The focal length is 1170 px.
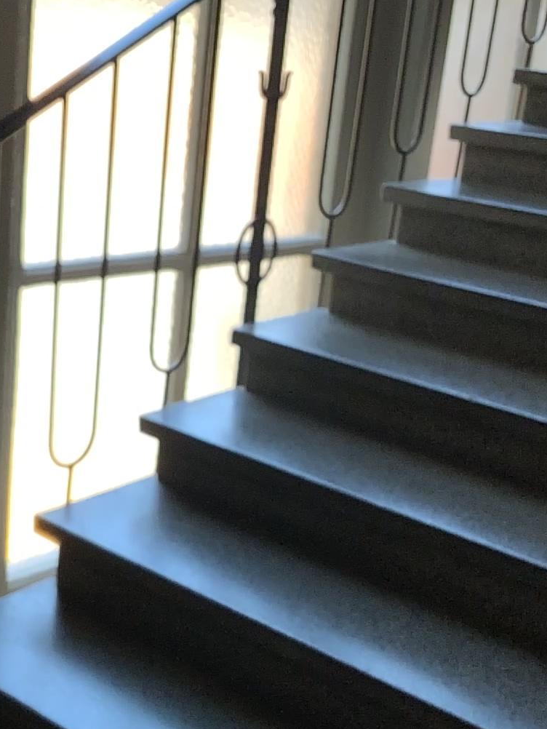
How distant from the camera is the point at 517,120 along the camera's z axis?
141 inches

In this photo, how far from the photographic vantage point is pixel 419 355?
2.79 meters

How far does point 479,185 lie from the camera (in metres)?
3.45

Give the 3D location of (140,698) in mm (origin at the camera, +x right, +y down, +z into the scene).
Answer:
(-237, 598, 2095)

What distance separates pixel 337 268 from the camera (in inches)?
119

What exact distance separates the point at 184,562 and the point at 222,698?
306mm

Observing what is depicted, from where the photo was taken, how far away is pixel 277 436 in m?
2.66

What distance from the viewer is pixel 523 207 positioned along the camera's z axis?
3.13 metres

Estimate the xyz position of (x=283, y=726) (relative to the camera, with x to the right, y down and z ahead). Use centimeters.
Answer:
(2, 63, 206)

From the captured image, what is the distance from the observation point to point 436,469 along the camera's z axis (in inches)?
99.4

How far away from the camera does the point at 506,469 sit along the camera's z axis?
2486 millimetres

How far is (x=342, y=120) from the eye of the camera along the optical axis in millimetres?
3789

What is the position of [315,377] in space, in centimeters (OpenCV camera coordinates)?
(10, 3, 274)
